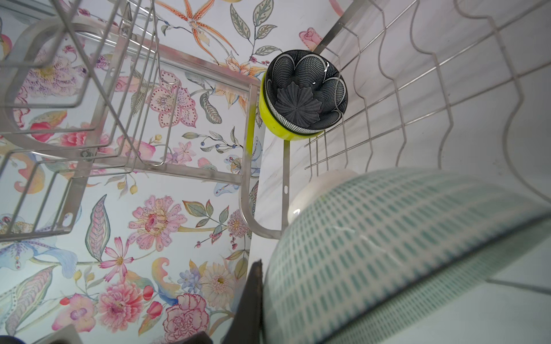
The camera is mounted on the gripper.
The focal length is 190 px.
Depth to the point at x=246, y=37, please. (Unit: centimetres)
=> roughly 49.5 centimetres
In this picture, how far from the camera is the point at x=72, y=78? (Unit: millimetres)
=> roughly 511 millimetres
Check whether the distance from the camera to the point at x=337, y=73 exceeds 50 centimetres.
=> no
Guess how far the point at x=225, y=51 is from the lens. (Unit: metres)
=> roughly 0.558 metres
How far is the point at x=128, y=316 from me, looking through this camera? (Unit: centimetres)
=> roughly 53.8 centimetres
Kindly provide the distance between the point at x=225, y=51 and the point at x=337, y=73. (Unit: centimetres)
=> roughly 41.1 centimetres
